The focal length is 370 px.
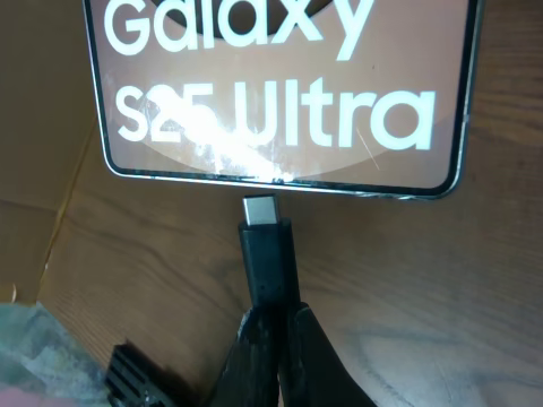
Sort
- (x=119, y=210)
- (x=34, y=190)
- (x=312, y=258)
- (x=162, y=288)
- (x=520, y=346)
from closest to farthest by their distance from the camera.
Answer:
(x=520, y=346) < (x=312, y=258) < (x=162, y=288) < (x=119, y=210) < (x=34, y=190)

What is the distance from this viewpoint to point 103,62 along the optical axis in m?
0.081

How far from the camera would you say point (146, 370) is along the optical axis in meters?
0.528

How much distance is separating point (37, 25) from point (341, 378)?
0.878m

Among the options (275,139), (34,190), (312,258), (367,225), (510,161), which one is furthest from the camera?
(34,190)

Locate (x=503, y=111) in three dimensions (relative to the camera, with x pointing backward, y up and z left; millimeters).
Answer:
(-333, 84, -211)

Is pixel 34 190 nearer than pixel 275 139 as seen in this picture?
No

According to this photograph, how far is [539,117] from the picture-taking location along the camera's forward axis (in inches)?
12.44

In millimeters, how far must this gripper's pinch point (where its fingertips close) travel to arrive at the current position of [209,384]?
426

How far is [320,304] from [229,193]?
0.671 ft

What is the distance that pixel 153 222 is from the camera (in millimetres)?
607

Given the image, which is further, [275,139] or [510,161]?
[510,161]

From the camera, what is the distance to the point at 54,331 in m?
0.855

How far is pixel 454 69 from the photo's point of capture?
61mm

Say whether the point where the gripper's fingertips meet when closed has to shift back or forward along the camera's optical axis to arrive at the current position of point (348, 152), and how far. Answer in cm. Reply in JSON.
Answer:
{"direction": "back", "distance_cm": 2.5}

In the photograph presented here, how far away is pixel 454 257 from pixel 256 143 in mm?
312

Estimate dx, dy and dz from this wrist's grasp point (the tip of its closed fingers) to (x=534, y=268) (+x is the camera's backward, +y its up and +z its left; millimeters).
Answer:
(-201, -18, -213)

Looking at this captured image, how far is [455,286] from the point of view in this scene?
32.6 centimetres

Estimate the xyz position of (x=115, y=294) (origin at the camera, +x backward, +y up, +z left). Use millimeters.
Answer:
(-627, -157, 267)

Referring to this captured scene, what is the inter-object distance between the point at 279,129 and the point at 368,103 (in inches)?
0.69

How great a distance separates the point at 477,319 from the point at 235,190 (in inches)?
12.66

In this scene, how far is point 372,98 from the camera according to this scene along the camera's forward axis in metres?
0.066

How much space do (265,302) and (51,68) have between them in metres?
0.840

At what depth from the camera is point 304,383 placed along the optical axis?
0.062 m

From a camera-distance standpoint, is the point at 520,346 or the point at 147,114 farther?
the point at 520,346

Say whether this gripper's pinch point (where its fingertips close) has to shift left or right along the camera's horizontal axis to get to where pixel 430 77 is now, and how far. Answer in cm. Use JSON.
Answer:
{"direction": "right", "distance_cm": 2.8}

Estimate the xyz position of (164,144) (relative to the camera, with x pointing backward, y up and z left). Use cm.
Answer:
(-8.2, 1.3, 2.4)
